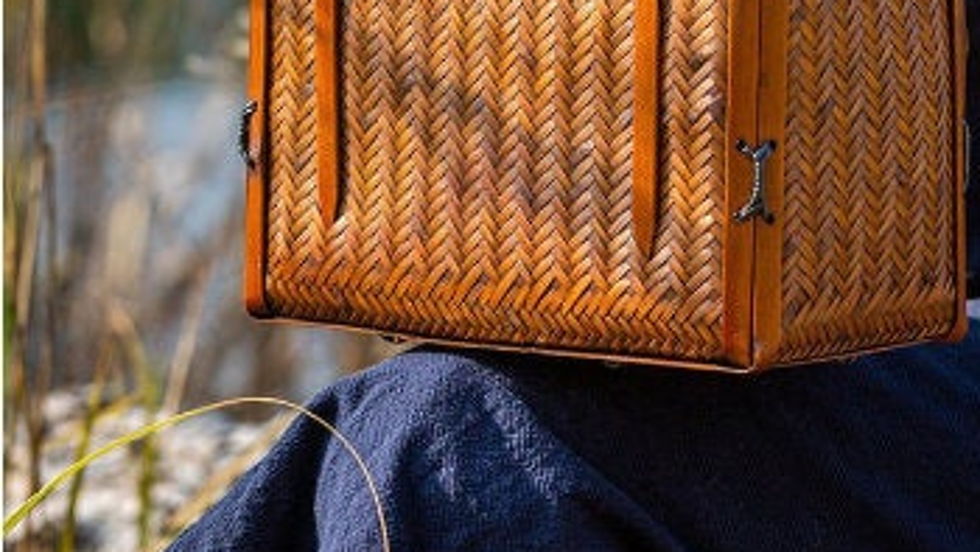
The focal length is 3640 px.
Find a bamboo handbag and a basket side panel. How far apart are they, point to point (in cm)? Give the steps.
Bamboo handbag: at (611, 82), depth ~ 126.8 cm
Basket side panel: at (872, 155), depth ~ 128.5 cm
Difference in the image plane ~ 9.6 cm
Depth difference = 128.5 - 126.8 = 1.7 cm
Straight-line distance = sqrt(difference in the image plane**2 + depth difference**2) = sqrt(9.6**2 + 1.7**2) = 9.7 cm
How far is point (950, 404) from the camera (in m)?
1.362
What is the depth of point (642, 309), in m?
1.260
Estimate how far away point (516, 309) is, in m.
1.284
